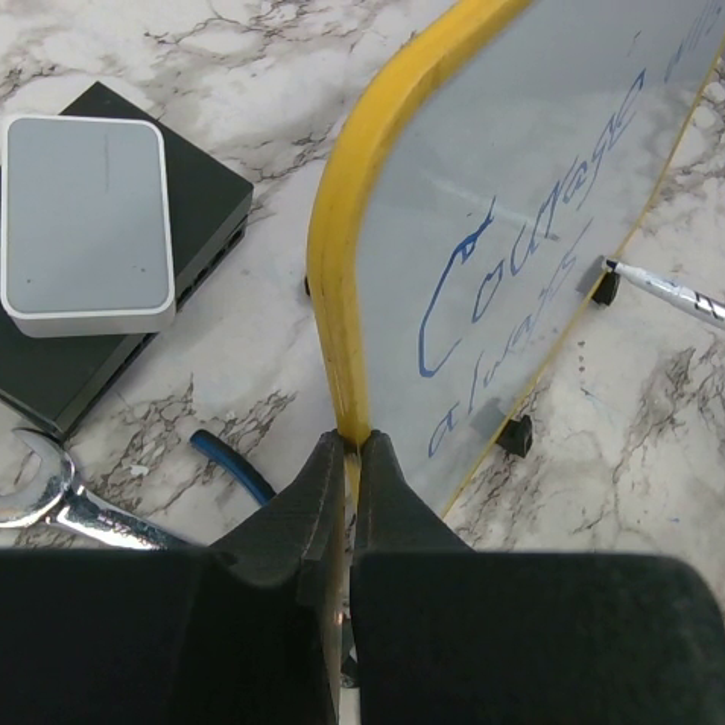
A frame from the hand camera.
**Question:** If this image were shown on a transparent display and viewed from its front, is the metal wrench near [56, 500] to the left or right of the marker near [681, 297]?
**Answer:** Left.

**Question:** If I stand where the camera is, which way do I move my hand to go from the marker near [681, 297] to the metal wrench near [56, 500], right or left?
**Answer:** Left.

**Question:** Were the photo printed and hung upside down on a wall, which of the metal wrench near [56, 500] or the marker near [681, 297] would be seen nearer the ceiling?
**Answer:** The metal wrench.

